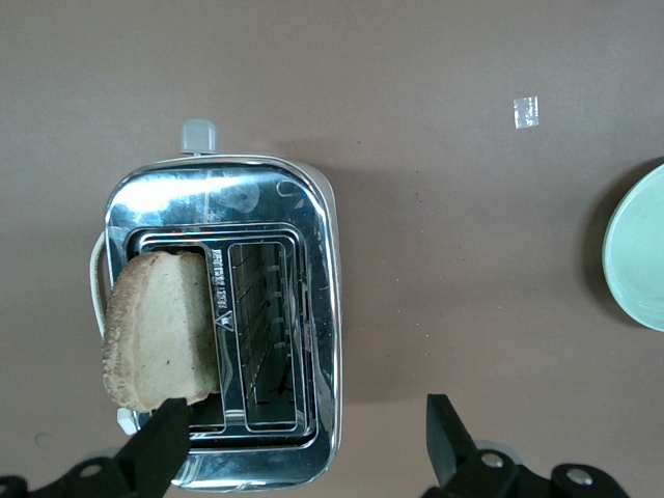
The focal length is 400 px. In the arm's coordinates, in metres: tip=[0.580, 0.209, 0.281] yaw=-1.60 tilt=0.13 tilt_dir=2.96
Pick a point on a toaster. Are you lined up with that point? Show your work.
Toaster: at (316, 311)
Going straight down, the gripper lands at: (323, 312)
Offset right in the picture ≈ -0.004 m
Offset up in the picture ≈ 0.001 m
Picture right, in the arm's axes = (cos(yaw), sin(yaw)) = (cos(-1.60), sin(-1.60)) = (-0.029, -1.000)
Picture up, in the arm's axes = (-sin(yaw), cos(yaw)) = (1.000, -0.029)
Move = offset right × picture right + offset up × picture up = -0.004 × (-0.029, -1.000) + 0.001 × (1.000, -0.029) = (0.001, 0.004) m
New position = tip + move = (0.580, 0.209) + (0.001, 0.004) = (0.581, 0.213) m
Distance to move = √(0.001² + 0.004²) = 0.004 m
Lined up (within 0.02 m)? 0.004 < 0.02, so yes
